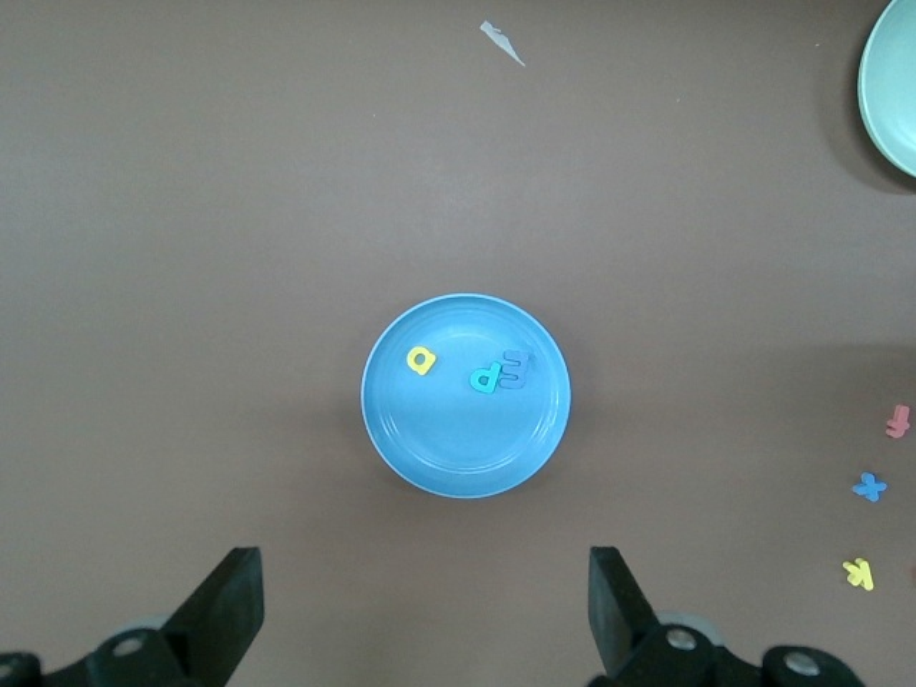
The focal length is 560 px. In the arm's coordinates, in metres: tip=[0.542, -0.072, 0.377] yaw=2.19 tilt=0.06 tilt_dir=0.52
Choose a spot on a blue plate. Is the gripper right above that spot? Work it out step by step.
Blue plate: at (468, 422)
Spot straight below the gripper: (454, 358)
Error right in the image ≈ 0.014 m
Error up in the image ≈ -0.065 m
Image right, in the arm's axes = (cos(yaw), sin(yaw)) = (cos(2.19), sin(2.19)) = (-0.580, 0.814)
Image up, in the arm's axes = (-sin(yaw), cos(yaw)) = (-0.814, -0.580)
Move = error right × image right + error up × image up = 0.014 × (-0.580, 0.814) + (-0.065) × (-0.814, -0.580) = (0.045, 0.049) m
Target = tip + move = (0.542, -0.072) + (0.045, 0.049) = (0.587, -0.023) m
Distance to move = √(0.045² + 0.049²) = 0.067 m
Lined up (within 0.02 m)? 0.067 ≥ 0.02, so no
